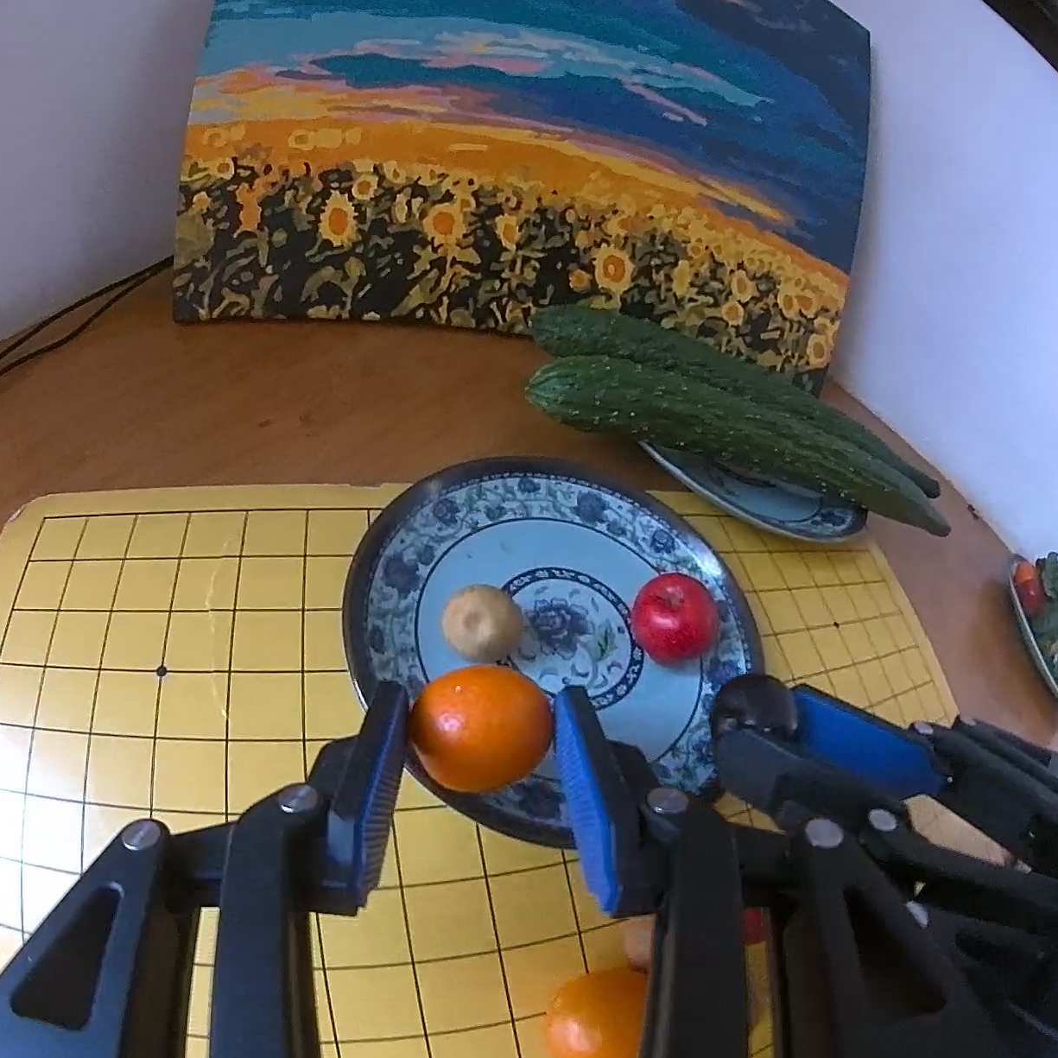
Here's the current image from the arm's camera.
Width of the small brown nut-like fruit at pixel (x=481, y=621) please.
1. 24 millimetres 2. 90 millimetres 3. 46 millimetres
1
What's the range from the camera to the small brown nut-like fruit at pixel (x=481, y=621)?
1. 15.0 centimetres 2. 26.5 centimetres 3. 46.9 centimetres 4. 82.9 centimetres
1
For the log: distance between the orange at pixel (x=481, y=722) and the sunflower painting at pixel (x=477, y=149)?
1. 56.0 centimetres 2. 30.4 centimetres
2
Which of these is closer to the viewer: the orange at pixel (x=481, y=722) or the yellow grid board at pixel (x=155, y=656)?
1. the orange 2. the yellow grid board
1
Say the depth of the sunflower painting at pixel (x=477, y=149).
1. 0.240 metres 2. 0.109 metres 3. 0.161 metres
1
